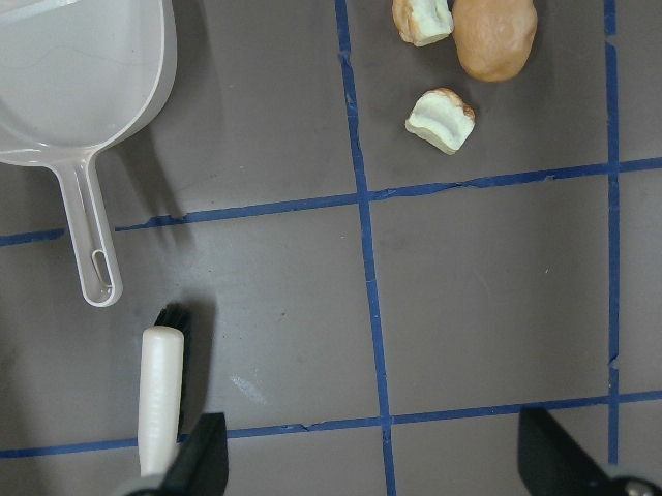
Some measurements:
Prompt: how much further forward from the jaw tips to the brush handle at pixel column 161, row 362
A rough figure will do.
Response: 28 cm.

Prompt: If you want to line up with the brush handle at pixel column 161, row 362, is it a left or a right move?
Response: Left.

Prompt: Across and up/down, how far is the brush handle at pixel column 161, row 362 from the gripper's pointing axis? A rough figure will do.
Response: Left by 17 cm and down by 8 cm.

